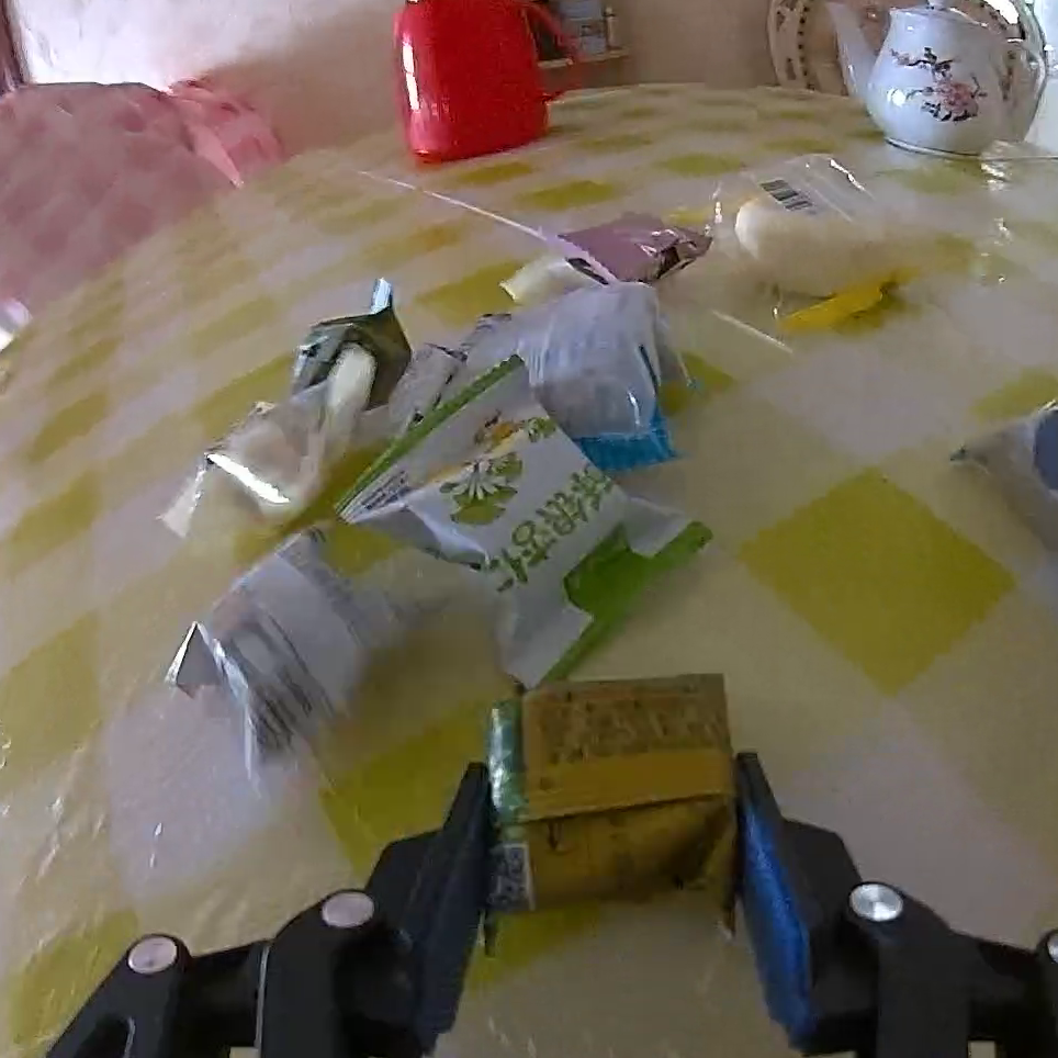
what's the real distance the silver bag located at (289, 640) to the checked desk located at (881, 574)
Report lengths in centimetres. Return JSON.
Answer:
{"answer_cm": 13.8}
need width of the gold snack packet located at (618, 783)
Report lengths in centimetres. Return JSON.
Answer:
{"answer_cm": 3.9}
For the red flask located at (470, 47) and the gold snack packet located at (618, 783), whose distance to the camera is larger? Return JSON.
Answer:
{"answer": "red flask"}
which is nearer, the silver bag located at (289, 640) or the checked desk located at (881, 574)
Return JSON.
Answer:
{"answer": "silver bag"}
